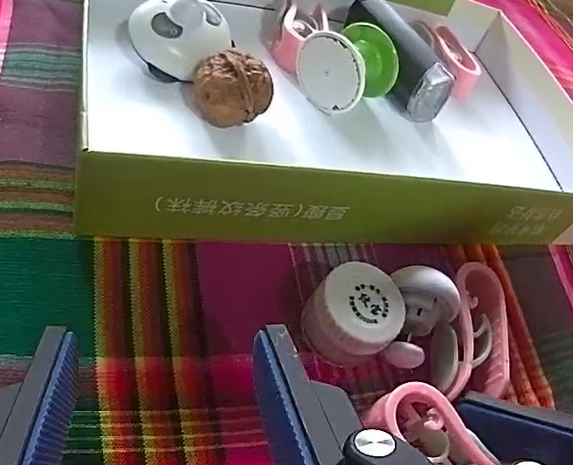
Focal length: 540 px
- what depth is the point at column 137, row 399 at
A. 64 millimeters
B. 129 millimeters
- B
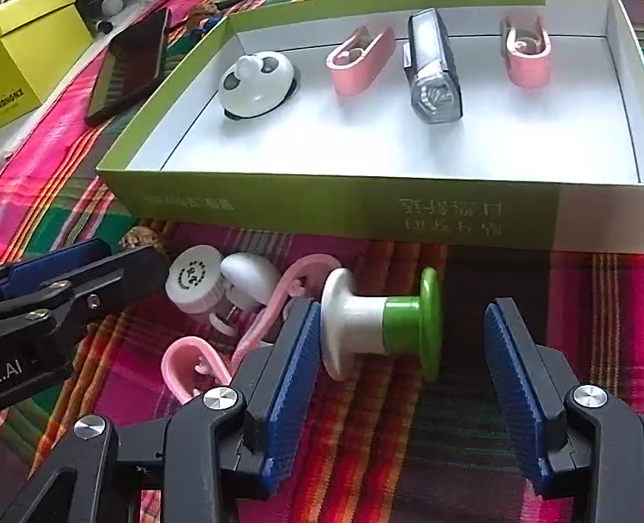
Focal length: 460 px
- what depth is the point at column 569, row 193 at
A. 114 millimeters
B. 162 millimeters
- A
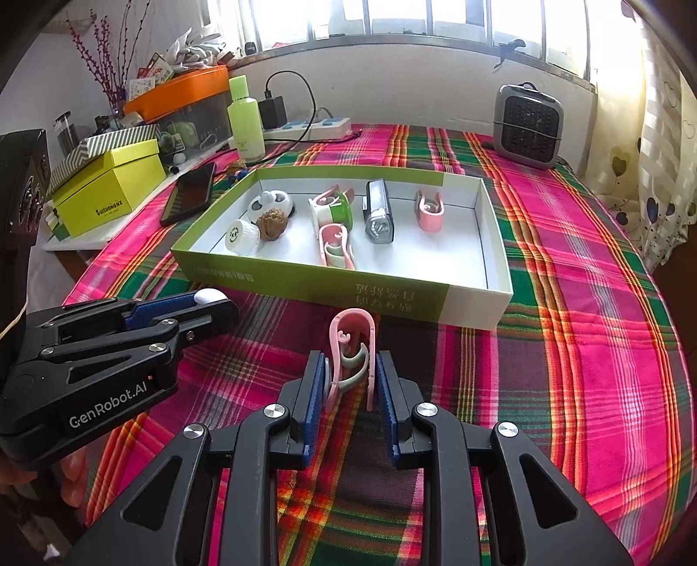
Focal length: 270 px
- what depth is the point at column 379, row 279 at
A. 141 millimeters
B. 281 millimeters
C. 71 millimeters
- A
